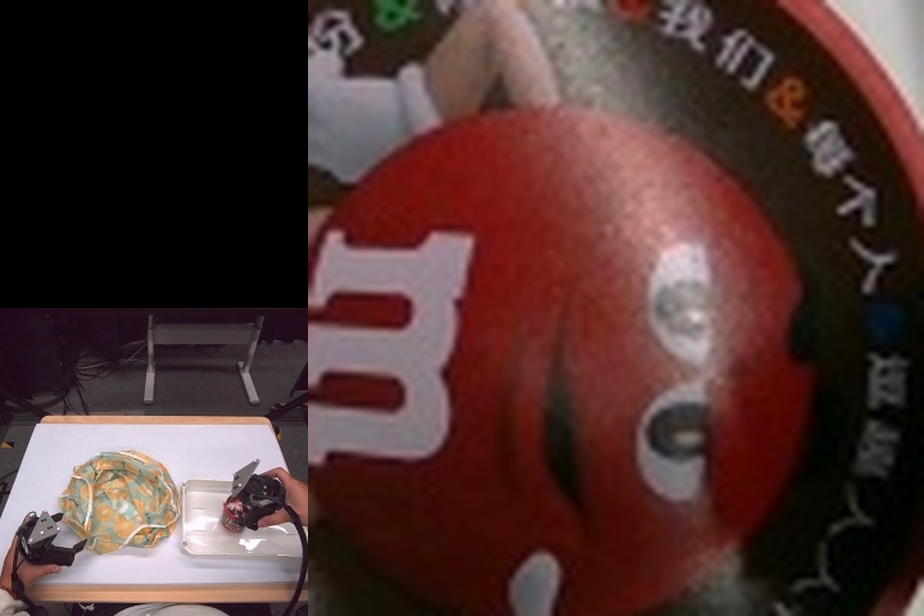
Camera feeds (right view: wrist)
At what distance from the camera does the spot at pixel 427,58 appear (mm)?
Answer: It's roughly 82 millimetres from the lens.
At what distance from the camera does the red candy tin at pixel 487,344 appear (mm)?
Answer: It's roughly 84 millimetres from the lens.
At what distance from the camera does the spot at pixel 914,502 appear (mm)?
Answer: It's roughly 93 millimetres from the lens.
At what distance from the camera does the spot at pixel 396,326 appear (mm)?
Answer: It's roughly 83 millimetres from the lens.
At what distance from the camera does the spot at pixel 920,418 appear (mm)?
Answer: It's roughly 92 millimetres from the lens.
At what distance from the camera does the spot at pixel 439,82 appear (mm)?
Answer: It's roughly 82 millimetres from the lens.
